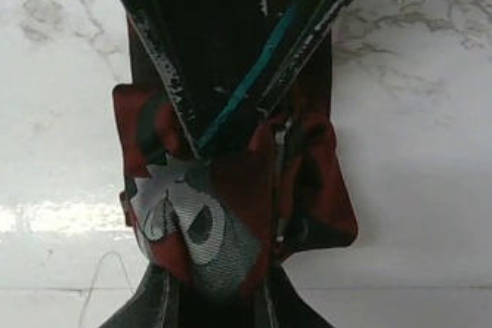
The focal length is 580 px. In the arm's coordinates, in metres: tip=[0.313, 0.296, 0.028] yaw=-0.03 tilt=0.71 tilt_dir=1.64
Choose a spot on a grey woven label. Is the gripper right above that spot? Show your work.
Grey woven label: at (194, 231)
Where the gripper would land: (221, 265)
Offset right in the image ≈ -0.002 m
Offset up in the image ≈ 0.017 m
Image right, in the arm's axes = (cos(yaw), sin(yaw)) = (cos(-0.03), sin(-0.03)) = (1.000, -0.030)
Image up, in the arm's axes = (-sin(yaw), cos(yaw)) = (0.030, 1.000)
Move = offset right * image right + offset up * image up = -0.002 * (1.000, -0.030) + 0.017 * (0.030, 1.000) = (-0.001, 0.017) m
Goal = tip + move = (0.313, 0.296) + (-0.001, 0.017) = (0.312, 0.313) m
Length of the move = sqrt((-0.001)^2 + 0.017^2) = 0.017 m
Lined up (within 0.02 m)? 0.017 < 0.02, so yes
